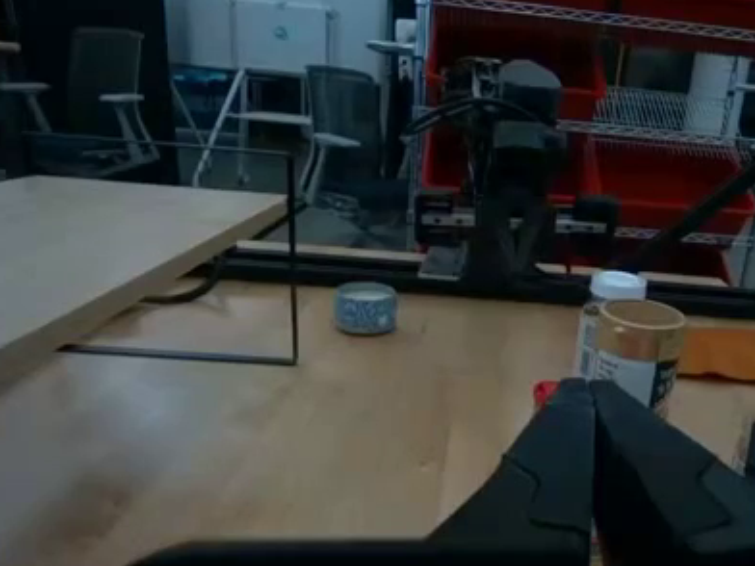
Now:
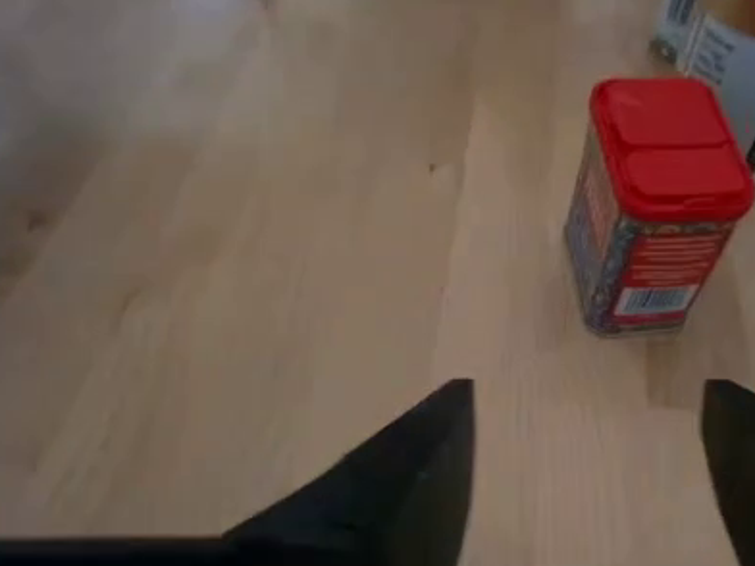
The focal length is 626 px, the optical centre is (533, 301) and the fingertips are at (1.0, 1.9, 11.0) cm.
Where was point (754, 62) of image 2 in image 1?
[632, 373]
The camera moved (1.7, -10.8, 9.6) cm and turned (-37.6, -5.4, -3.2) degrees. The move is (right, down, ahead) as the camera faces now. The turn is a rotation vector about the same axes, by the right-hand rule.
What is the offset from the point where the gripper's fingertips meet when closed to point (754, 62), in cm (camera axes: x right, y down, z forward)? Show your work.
Same point in image 1: (632, 373)
Lens distortion: small
With the camera's turn undone = (632, 373) rotated by (37.6, 5.4, 3.2) degrees = (725, -70)
Parallax in y = -70 − 62 = -132 px
Pixels from centre = -70 − 301 = -371 px
Depth = (focal length × move down − pixels from centre × move ahead) ÷ parallax = (626 × (-10.8) − (-371) × 9.6) ÷ (-132) = (-6760.8 − (-3561.6)) ÷ (-132) = -3199.2 ÷ (-132) = 24.2 cm
Right of the camera = (x − centre x) × depth ÷ focal length = (754 − 533) × 24.2 ÷ 626 = 8.5 cm
Down from the camera = (y − centre y) × depth ÷ focal length = (62 − 301) × 24.2 ÷ 626 = -9.2 cm
From the fingertips = (right, down, depth) − fingertips = (8.5, -9.2, 24.2) − (1.0, 1.9, 11.0) = (7.5, -11.1, 13.2) cm
Would closing now pinch that exact spot? no
